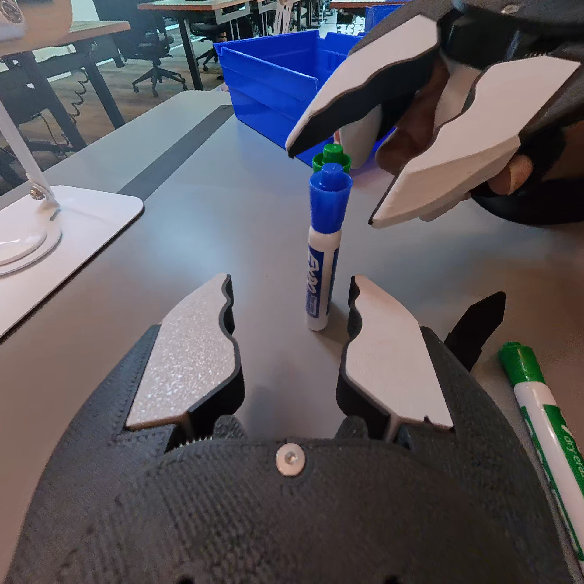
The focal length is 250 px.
Depth-wise, which is further back, the surface at (482, 94) or the surface at (189, 258)?
Answer: the surface at (189, 258)
Depth-wise, which is further back, the surface at (123, 376) or the surface at (267, 349)?
Answer: the surface at (267, 349)
Depth-wise, which is further back, the surface at (115, 36) or the surface at (453, 241)?
Answer: the surface at (115, 36)
So how far is the surface at (453, 241) from the surface at (123, 376)?
Answer: 28.8 cm
distance camera the surface at (525, 157)
Answer: 10.8 cm
What's the 3D distance the surface at (482, 94) to the surface at (115, 36)?
Answer: 419.3 cm
Between the surface at (525, 157) and the surface at (267, 349), how far is it?
Answer: 17.6 cm
